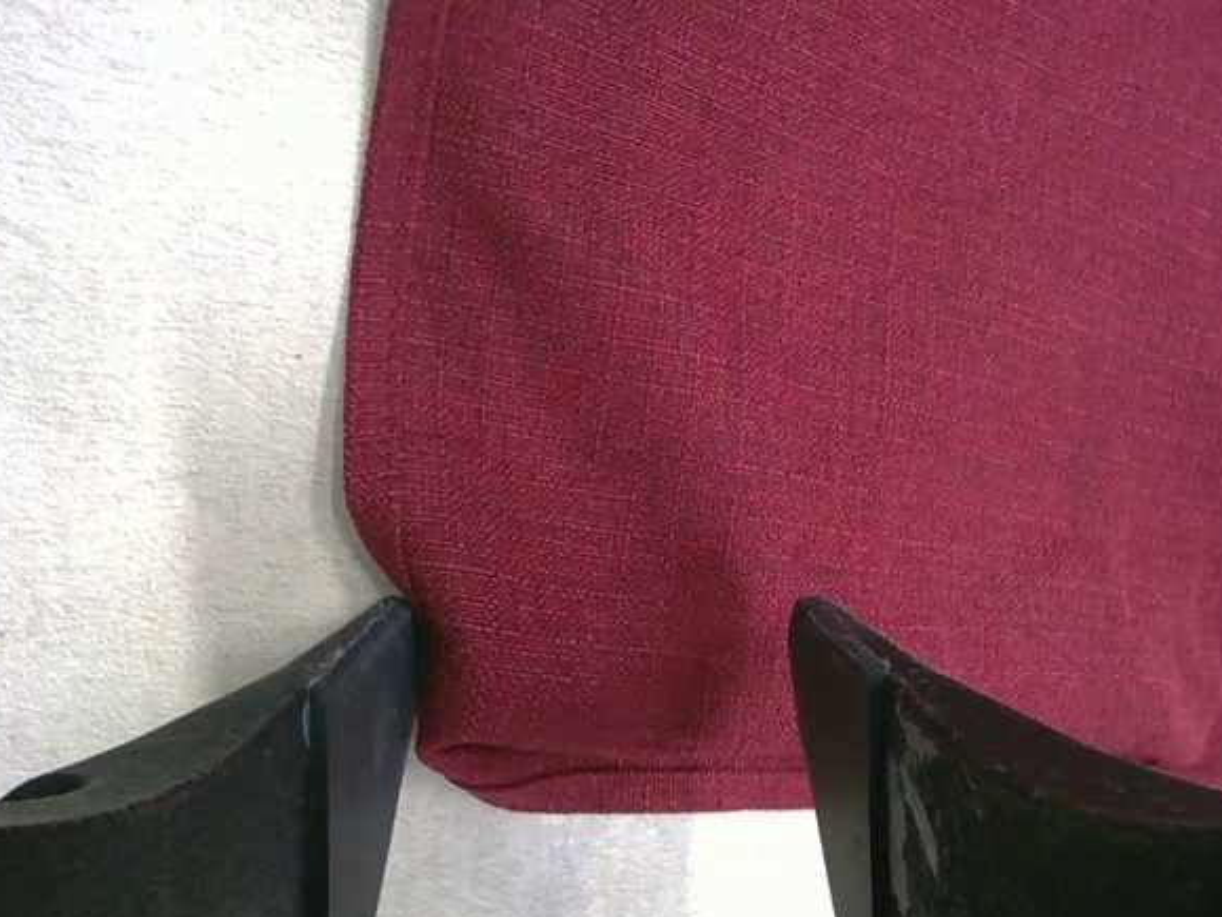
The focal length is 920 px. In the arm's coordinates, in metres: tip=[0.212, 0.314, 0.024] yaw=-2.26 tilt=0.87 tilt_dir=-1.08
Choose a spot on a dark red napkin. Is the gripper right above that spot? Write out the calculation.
Dark red napkin: at (883, 300)
Spot straight below the gripper: (575, 601)
Offset right in the image ~ 0.066 m
Offset up in the image ~ 0.055 m
Image right, in the arm's axes = (cos(yaw), sin(yaw)) = (cos(-2.26), sin(-2.26)) = (-0.636, -0.772)
Image up, in the arm's axes = (-sin(yaw), cos(yaw)) = (0.772, -0.636)
Move = offset right * image right + offset up * image up = 0.066 * (-0.636, -0.772) + 0.055 * (0.772, -0.636) = (0.000, -0.086) m
Target = tip + move = (0.212, 0.314) + (0.000, -0.086) = (0.212, 0.228) m
Length of the move = sqrt(0.000**2 + (-0.086)**2) = 0.086 m
Lined up (within 0.02 m)? 0.086 >= 0.02, so no
